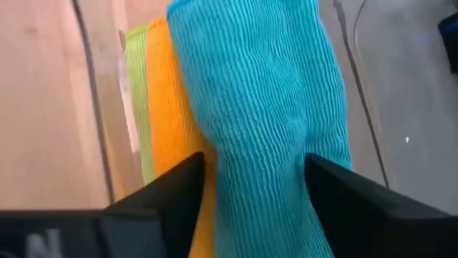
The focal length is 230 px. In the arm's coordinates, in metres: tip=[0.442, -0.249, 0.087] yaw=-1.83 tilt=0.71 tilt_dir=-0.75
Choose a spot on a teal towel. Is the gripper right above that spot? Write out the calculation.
Teal towel: pixel (250, 100)
Going straight down, the gripper lands at: (252, 169)
Error right in the picture ≈ -0.012 m
Error up in the picture ≈ 0.024 m
Picture right, in the arm's axes = (cos(yaw), sin(yaw)) = (cos(-1.83), sin(-1.83)) = (-0.256, -0.967)
Picture up, in the arm's axes = (-sin(yaw), cos(yaw)) = (0.967, -0.256)
Move = error right × picture right + error up × picture up = -0.012 × (-0.256, -0.967) + 0.024 × (0.967, -0.256) = (0.026, 0.005) m
New position = tip + move = (0.442, -0.249) + (0.026, 0.005) = (0.468, -0.244) m
Length of the move = √(0.026² + 0.005²) = 0.026 m
Lined up (within 0.02 m)? 0.026 ≥ 0.02, so no
